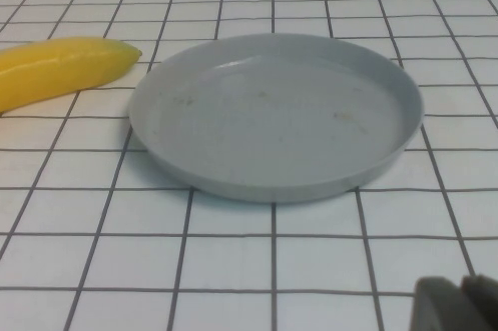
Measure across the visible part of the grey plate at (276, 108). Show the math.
Physical size ≈ 18.9 cm
Edges: (129, 117), (422, 117)
Size in pixels = 422 - 129 = 293 px
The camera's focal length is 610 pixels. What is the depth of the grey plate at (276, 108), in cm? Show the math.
Depth = focal length · physical size / size in pixels = 610 · 18.9 / 293 = 39.3 cm
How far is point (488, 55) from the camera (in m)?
0.483
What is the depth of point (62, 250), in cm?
33.4
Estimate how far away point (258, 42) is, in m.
0.478
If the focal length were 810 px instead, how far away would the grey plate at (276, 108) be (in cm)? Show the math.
Depth = focal length · physical size / size in pixels = 810 · 18.9 / 293 = 52.2 cm
